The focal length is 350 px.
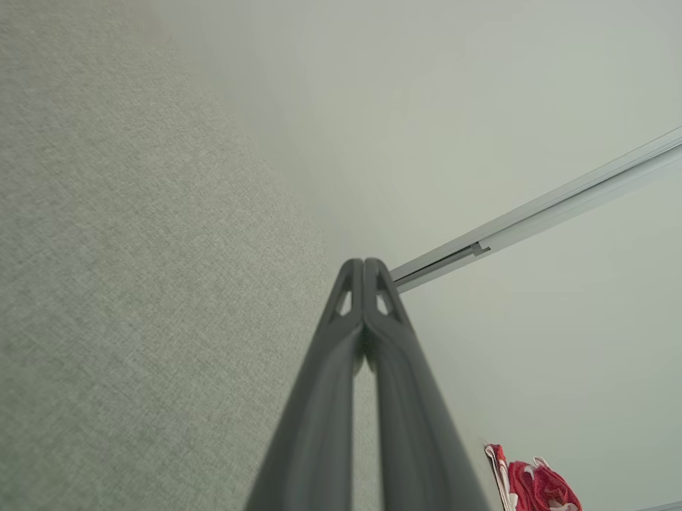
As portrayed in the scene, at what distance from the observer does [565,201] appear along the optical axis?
2.131 ft

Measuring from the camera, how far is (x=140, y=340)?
7.48 inches

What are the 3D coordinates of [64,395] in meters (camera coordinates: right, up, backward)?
(-0.115, -0.059, -0.155)

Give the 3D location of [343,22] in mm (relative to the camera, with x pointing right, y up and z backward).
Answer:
(5, 397, -586)

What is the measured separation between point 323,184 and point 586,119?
50.1 centimetres

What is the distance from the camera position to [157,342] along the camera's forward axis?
0.196 metres

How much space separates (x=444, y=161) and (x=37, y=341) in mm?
637

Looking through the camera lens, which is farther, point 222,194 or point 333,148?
point 333,148

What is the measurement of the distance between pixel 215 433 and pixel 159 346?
0.182 feet

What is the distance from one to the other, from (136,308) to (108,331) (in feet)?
0.060

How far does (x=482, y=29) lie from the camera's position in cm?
54.7

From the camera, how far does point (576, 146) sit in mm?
599

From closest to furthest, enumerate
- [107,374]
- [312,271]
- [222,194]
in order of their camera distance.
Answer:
[107,374] < [222,194] < [312,271]

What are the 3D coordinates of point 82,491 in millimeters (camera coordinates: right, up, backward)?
(-102, -94, -146)

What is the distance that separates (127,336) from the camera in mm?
186

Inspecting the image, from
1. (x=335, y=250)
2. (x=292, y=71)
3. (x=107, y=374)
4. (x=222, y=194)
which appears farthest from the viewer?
(x=292, y=71)

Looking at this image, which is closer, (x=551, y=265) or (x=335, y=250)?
(x=335, y=250)

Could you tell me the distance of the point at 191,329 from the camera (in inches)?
8.48

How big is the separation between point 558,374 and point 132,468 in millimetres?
953

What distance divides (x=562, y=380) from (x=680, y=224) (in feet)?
1.496

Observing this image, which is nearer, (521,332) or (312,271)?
(312,271)

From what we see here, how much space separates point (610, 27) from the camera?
50.8cm

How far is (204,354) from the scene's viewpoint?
0.215m
